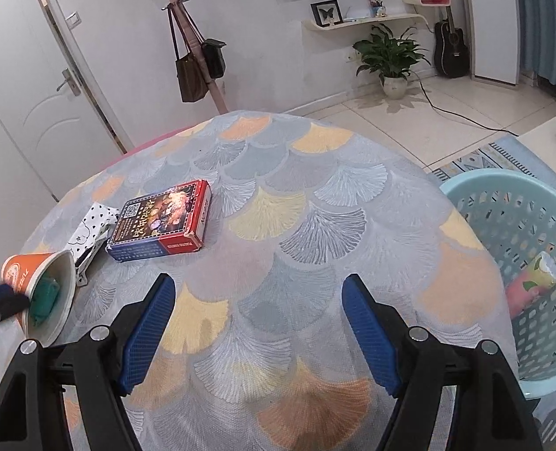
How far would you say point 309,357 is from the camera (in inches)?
4.94

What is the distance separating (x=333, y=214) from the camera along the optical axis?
0.585 feet

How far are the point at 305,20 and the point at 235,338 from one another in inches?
70.97

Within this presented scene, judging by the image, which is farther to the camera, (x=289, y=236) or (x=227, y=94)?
(x=227, y=94)

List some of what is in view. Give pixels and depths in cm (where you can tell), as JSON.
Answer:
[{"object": "teal plastic basket", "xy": [525, 199]}, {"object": "scallop-pattern cloth", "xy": [305, 190], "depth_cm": 19.9}, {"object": "pink-and-yellow carton", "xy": [532, 284]}, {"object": "white dotted wrapper", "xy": [92, 229], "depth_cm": 23.1}, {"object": "red-and-blue snack box", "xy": [162, 223], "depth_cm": 19.3}]

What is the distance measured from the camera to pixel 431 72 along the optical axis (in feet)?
5.799

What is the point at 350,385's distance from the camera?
4.35 inches

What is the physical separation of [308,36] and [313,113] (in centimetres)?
54.9

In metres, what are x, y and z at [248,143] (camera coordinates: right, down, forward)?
(-0.029, -0.082, 0.260)

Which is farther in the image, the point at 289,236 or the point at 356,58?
the point at 356,58

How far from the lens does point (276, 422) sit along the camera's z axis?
0.107 m

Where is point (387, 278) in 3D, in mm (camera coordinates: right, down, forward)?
(61, 30, 140)

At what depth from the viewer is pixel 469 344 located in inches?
3.97

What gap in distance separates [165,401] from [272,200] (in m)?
0.157

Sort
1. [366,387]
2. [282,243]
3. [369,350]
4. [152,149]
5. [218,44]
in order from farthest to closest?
[218,44] > [152,149] > [282,243] > [366,387] > [369,350]

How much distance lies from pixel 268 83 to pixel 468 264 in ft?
5.670

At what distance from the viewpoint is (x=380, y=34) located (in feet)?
4.765

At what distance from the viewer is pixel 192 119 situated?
1.587 m
